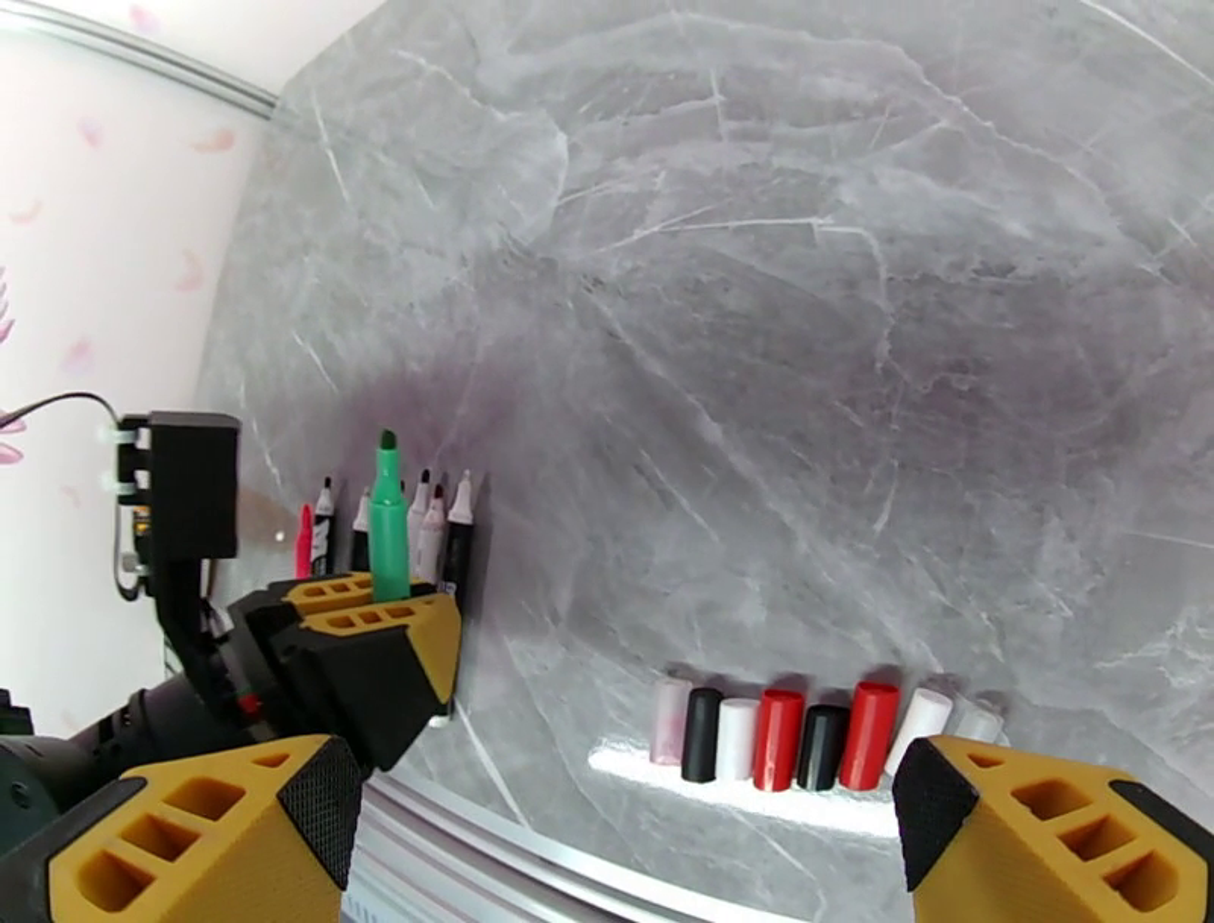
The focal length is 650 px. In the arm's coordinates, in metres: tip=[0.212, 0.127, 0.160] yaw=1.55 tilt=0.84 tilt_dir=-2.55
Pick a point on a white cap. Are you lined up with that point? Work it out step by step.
White cap: at (739, 712)
Spot straight below the gripper: (860, 661)
Error right in the image ≈ -0.044 m
Error up in the image ≈ -0.019 m
Image right, in the arm's axes = (cos(yaw), sin(yaw)) = (cos(1.55), sin(1.55)) = (0.021, 1.000)
Image up, in the arm's axes = (-sin(yaw), cos(yaw)) = (-1.000, 0.021)
Move = error right × image right + error up × image up = -0.044 × (0.021, 1.000) + (-0.019) × (-1.000, 0.021) = (0.018, -0.044) m
Target = tip + move = (0.212, 0.127) + (0.018, -0.044) = (0.230, 0.083) m
Distance to move = √(0.018² + (-0.044)²) = 0.048 m
Lined up (within 0.02 m)? 0.048 ≥ 0.02, so no
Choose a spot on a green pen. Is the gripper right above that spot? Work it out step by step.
Green pen: at (389, 533)
Spot straight below the gripper: (860, 661)
Error right in the image ≈ -0.144 m
Error up in the image ≈ 0.049 m
Image right, in the arm's axes = (cos(yaw), sin(yaw)) = (cos(1.55), sin(1.55)) = (0.021, 1.000)
Image up, in the arm's axes = (-sin(yaw), cos(yaw)) = (-1.000, 0.021)
Move = error right × image right + error up × image up = -0.144 × (0.021, 1.000) + 0.049 × (-1.000, 0.021) = (-0.052, -0.143) m
Target = tip + move = (0.212, 0.127) + (-0.052, -0.143) = (0.160, -0.016) m
Distance to move = √((-0.052)² + (-0.143)²) = 0.152 m
Lined up (within 0.02 m)? 0.152 ≥ 0.02, so no
